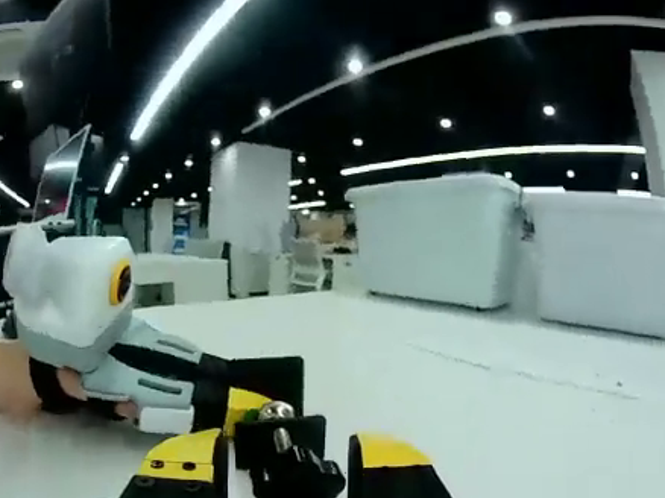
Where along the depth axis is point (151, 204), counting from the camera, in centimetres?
Depth: 477.0cm.

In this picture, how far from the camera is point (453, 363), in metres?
I'd say 0.323m.

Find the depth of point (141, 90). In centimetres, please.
Roughly 292.5cm from the viewpoint.

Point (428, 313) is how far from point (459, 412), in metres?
0.375m or so.

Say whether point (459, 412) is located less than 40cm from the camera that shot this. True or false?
true

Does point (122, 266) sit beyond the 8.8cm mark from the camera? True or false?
true

